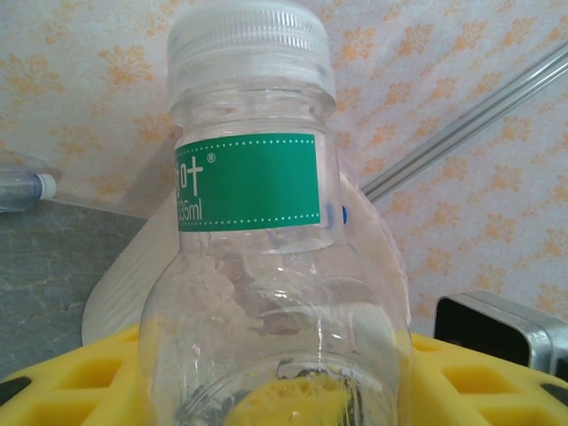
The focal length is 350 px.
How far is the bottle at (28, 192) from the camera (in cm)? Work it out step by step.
Physical size ≈ 4.5 cm
Opposite edges: (28, 170), (28, 208)
Size in pixels = 208 − 170 = 38 px
Depth = focal length × physical size ÷ size in pixels = 350 × 4.5 ÷ 38 = 41.4 cm
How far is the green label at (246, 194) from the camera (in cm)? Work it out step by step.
Physical size ≈ 2.1 cm
Opposite edges: (243, 135), (249, 228)
Size in pixels = √((249 − 243)² + (228 − 135)²) = 93 px
Depth = focal length × physical size ÷ size in pixels = 350 × 2.1 ÷ 93 = 7.9 cm
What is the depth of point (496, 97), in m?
0.65
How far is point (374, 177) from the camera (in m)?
0.77
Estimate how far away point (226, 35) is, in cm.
8.1
